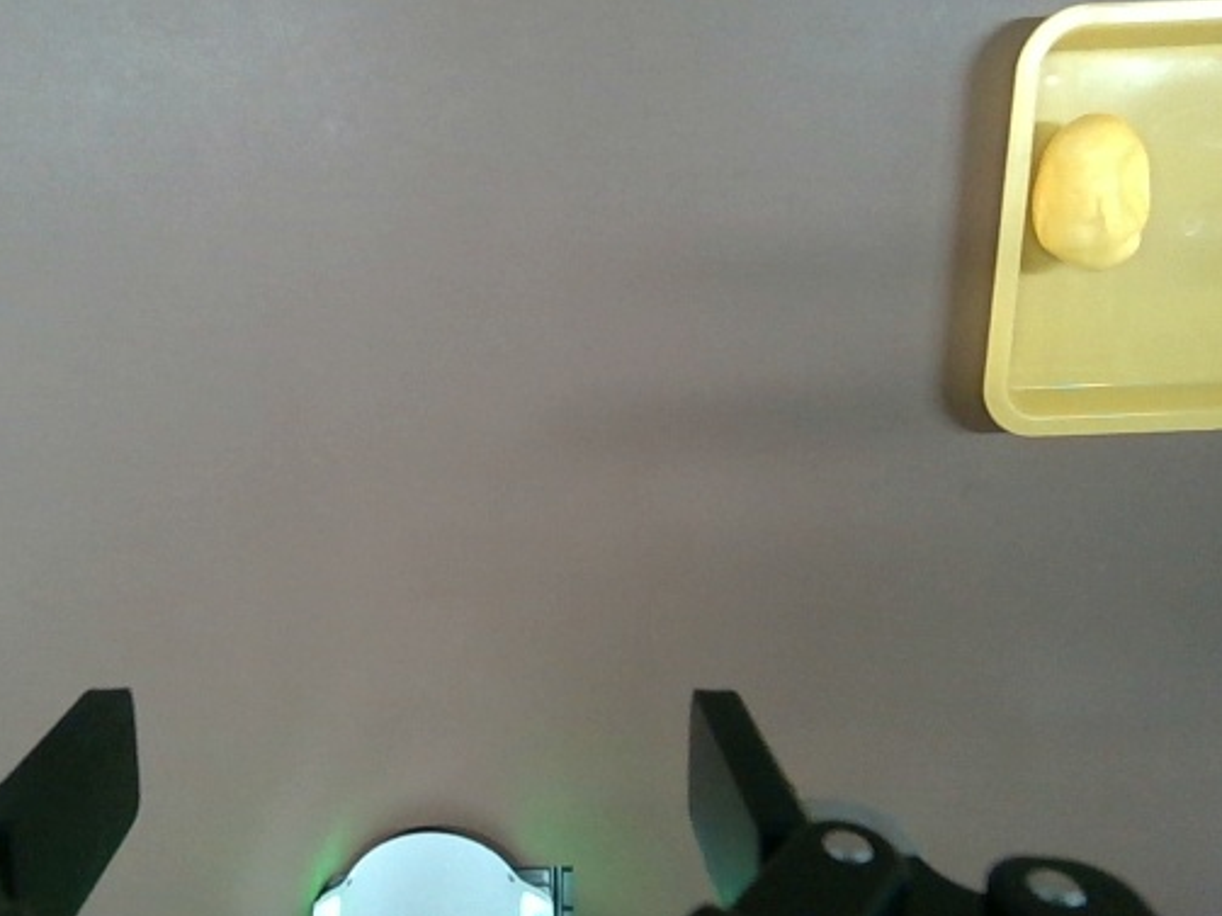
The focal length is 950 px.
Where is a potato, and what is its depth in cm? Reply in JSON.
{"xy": [1092, 193], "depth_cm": 54.5}
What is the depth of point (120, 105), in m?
0.582
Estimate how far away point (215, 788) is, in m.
0.702
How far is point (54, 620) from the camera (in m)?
0.671
